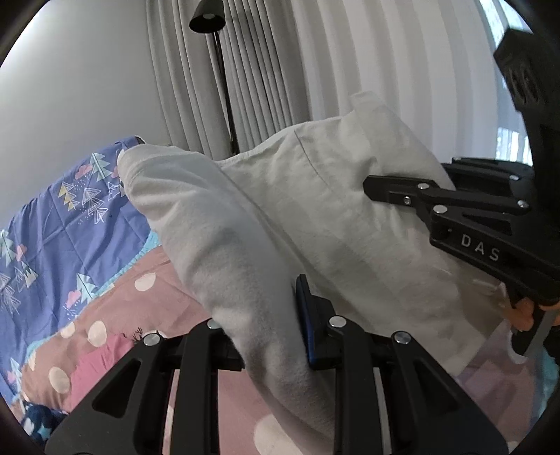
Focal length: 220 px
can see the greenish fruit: No
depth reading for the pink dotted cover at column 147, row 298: 43 cm
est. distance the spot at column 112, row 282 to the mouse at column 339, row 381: Not in view
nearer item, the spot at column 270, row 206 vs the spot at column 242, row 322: The spot at column 242, row 322
